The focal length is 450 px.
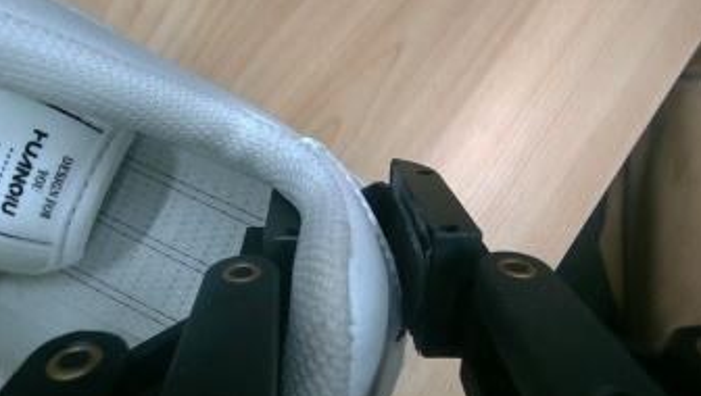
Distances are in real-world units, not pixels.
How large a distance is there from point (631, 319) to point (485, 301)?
24.9cm

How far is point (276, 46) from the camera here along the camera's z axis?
8.20 inches

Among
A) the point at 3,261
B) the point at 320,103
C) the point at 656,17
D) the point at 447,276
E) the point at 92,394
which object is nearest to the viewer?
the point at 92,394

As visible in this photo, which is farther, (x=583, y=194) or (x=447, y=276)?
(x=583, y=194)

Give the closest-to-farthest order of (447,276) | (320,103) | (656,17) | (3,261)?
1. (447,276)
2. (3,261)
3. (320,103)
4. (656,17)

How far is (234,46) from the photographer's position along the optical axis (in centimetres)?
20.4

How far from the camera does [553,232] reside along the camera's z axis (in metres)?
0.224

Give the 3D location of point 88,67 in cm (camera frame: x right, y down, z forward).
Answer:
(-5.4, -2.7, 8.9)

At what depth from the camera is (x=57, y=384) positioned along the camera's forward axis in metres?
0.053

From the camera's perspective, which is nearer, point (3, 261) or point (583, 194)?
point (3, 261)

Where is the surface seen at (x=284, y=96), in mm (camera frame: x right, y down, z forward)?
(-30, -46, 206)

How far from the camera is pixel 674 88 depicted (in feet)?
0.933

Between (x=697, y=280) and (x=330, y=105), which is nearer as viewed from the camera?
(x=330, y=105)

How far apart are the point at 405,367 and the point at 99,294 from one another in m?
0.132

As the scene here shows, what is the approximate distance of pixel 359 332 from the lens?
7.6cm

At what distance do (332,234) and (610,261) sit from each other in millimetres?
271

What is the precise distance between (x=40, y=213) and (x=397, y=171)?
0.346 ft

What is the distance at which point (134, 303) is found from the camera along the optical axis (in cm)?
16.9

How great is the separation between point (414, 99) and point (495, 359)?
0.535 ft

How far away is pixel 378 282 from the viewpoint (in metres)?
0.085

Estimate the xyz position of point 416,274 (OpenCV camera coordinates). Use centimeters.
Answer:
(1.2, 1.4, 8.6)

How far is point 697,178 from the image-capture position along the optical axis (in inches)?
9.93

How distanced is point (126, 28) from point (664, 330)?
0.994ft
